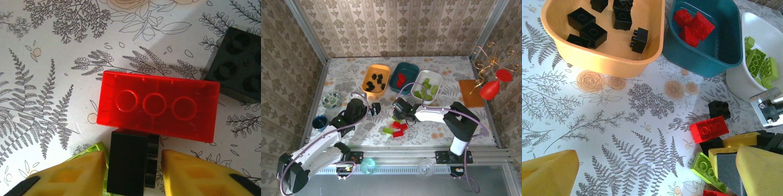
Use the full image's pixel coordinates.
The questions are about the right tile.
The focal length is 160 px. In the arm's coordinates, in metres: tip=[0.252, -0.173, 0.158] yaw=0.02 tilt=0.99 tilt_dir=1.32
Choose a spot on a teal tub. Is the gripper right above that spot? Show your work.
Teal tub: at (701, 61)
Where the gripper would land: (616, 170)
Gap right in the image ~ 0.126 m
Gap up in the image ~ 0.180 m
Image right, in the arm's axes = (cos(yaw), sin(yaw)) = (cos(0.02), sin(0.02)) = (1.000, 0.020)
Image up, in the arm's axes = (-sin(yaw), cos(yaw)) = (-0.020, 1.000)
Move = gap right * image right + gap up * image up = 0.126 * (1.000, 0.020) + 0.180 * (-0.020, 1.000) = (0.122, 0.183) m
Target = tip + move = (0.252, -0.173) + (0.122, 0.183) = (0.374, 0.010) m
Length of the move = sqrt(0.122**2 + 0.183**2) = 0.220 m
Lined up (within 0.02 m)? 0.220 >= 0.02, so no
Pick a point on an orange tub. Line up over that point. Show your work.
Orange tub: at (604, 61)
Where the gripper would land: (616, 170)
Gap right in the image ~ -0.038 m
Gap up in the image ~ 0.130 m
Image right, in the arm's axes = (cos(yaw), sin(yaw)) = (cos(0.02), sin(0.02)) = (1.000, 0.020)
Image up, in the arm's axes = (-sin(yaw), cos(yaw)) = (-0.020, 1.000)
Move = gap right * image right + gap up * image up = -0.038 * (1.000, 0.020) + 0.130 * (-0.020, 1.000) = (-0.041, 0.129) m
Target = tip + move = (0.252, -0.173) + (-0.041, 0.129) = (0.211, -0.044) m
Length of the move = sqrt((-0.041)**2 + 0.129**2) = 0.135 m
Lined up before moving (within 0.02 m)? 0.135 >= 0.02, so no
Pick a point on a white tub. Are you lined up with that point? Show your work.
White tub: at (738, 81)
Where the gripper would land: (616, 170)
Gap right in the image ~ 0.221 m
Gap up in the image ~ 0.165 m
Image right, in the arm's axes = (cos(yaw), sin(yaw)) = (cos(0.02), sin(0.02)) = (1.000, 0.020)
Image up, in the arm's axes = (-sin(yaw), cos(yaw)) = (-0.020, 1.000)
Move = gap right * image right + gap up * image up = 0.221 * (1.000, 0.020) + 0.165 * (-0.020, 1.000) = (0.218, 0.169) m
Target = tip + move = (0.252, -0.173) + (0.218, 0.169) = (0.470, -0.004) m
Length of the move = sqrt(0.218**2 + 0.169**2) = 0.276 m
Lined up (within 0.02 m)? 0.276 >= 0.02, so no
